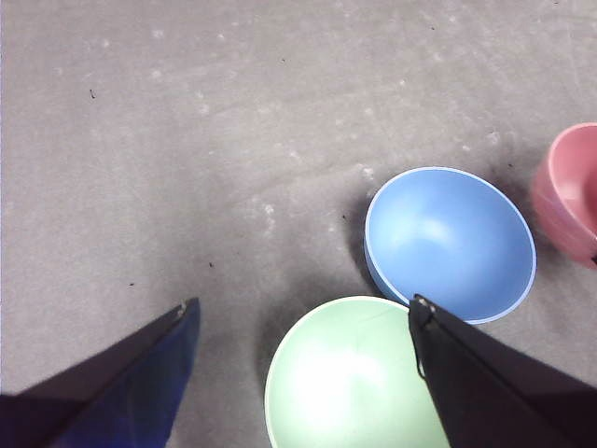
the green bowl at pixel (x=354, y=378) range from camera:
14.7 inches
the blue bowl at pixel (x=450, y=241) range from camera:
17.4 inches
point (x=76, y=161) range from camera:
18.3 inches
point (x=453, y=378) range from camera:
4.1 inches
point (x=581, y=371) range from camera:
15.8 inches
point (x=290, y=429) range from camera:
12.6 inches
